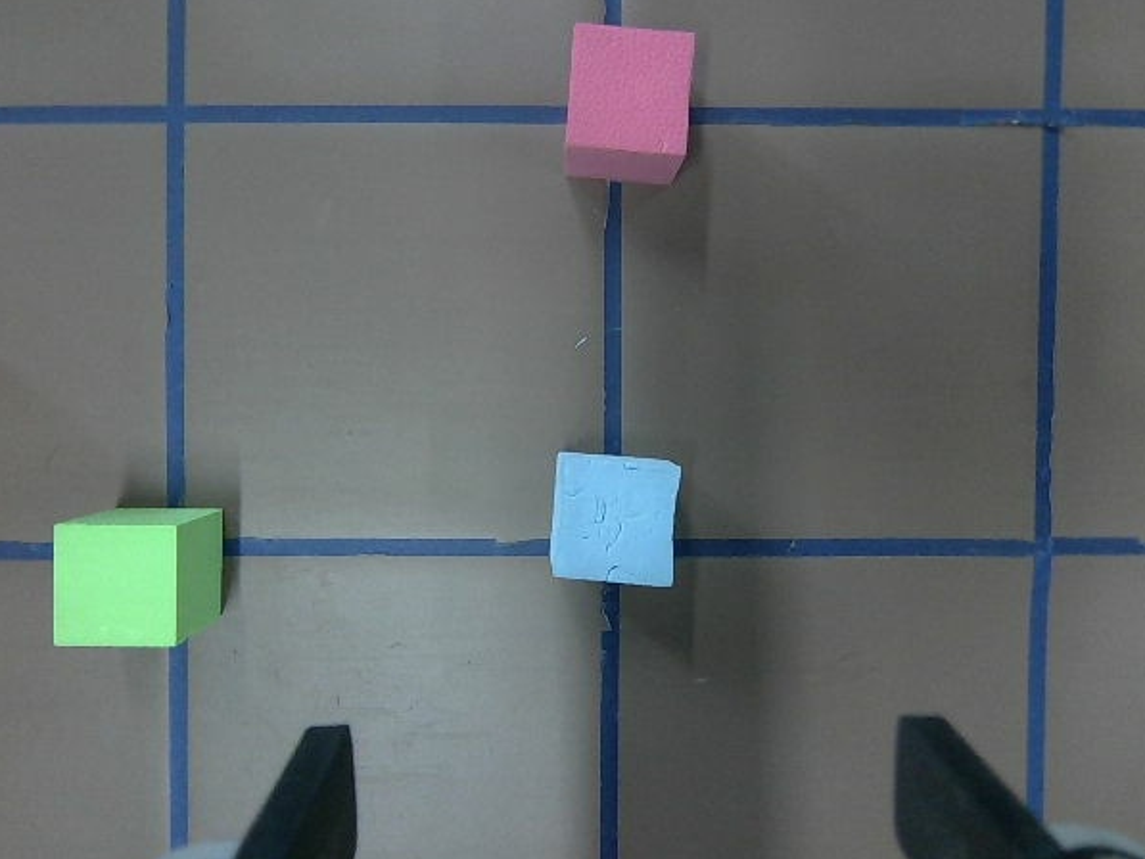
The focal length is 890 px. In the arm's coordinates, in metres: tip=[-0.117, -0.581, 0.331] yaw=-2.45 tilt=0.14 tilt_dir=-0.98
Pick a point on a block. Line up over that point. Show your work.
Block: at (628, 112)
Spot straight below the gripper: (572, 554)
Offset right in the image ≈ 0.030 m
Offset up in the image ≈ 0.214 m
Image right, in the arm's axes = (cos(yaw), sin(yaw)) = (cos(-2.45), sin(-2.45)) = (-0.770, -0.638)
Image up, in the arm's axes = (-sin(yaw), cos(yaw)) = (0.638, -0.770)
Move = offset right × image right + offset up × image up = 0.030 × (-0.770, -0.638) + 0.214 × (0.638, -0.770) = (0.113, -0.184) m
Goal = tip + move = (-0.117, -0.581) + (0.113, -0.184) = (-0.004, -0.765) m
Length of the move = √(0.113² + (-0.184)²) = 0.216 m
Lined up before the move (within 0.02 m)? 0.216 ≥ 0.02, so no
